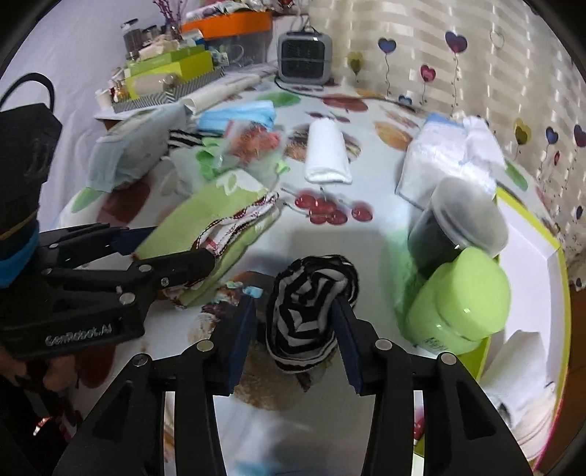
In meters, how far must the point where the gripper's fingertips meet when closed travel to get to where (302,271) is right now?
0.029

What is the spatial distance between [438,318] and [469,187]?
0.345 feet

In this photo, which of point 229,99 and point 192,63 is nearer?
point 229,99

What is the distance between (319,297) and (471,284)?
0.081 metres

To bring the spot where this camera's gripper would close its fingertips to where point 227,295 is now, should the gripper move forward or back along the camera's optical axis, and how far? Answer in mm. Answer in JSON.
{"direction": "forward", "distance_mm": 20}

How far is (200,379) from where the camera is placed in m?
0.056

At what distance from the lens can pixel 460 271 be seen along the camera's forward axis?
9.1 cm

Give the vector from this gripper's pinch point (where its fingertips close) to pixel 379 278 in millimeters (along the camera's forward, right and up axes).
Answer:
(27, 64, 13)

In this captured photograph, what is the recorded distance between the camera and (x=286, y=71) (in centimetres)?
39.0

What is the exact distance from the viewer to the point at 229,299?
148mm

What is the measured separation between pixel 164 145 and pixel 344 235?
0.255m

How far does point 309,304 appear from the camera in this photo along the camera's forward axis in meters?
0.107

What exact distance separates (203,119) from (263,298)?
0.196 meters

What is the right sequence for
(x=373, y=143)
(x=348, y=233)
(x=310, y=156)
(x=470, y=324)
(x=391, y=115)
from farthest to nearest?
1. (x=391, y=115)
2. (x=373, y=143)
3. (x=310, y=156)
4. (x=348, y=233)
5. (x=470, y=324)

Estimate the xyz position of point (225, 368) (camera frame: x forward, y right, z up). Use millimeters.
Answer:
(65, -22, -41)

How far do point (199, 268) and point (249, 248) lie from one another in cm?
5.0

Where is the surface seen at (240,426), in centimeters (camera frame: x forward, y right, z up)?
(10.1, -3.0, -10.8)

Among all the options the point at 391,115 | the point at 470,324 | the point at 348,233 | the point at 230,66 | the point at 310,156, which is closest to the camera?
the point at 470,324

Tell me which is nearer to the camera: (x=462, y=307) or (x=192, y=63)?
(x=462, y=307)

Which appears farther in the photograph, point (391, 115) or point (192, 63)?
point (192, 63)

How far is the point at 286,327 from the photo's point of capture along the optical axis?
10.1cm

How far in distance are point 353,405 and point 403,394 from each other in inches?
3.18

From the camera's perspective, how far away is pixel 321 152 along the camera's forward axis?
0.208m

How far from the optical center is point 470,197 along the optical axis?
0.403 feet

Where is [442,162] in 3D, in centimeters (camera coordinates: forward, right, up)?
(14.6, 12.4, 6.8)

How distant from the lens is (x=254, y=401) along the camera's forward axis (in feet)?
0.363

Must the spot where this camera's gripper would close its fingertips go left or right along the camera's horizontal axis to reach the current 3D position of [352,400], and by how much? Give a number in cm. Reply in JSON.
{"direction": "right", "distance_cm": 3.6}
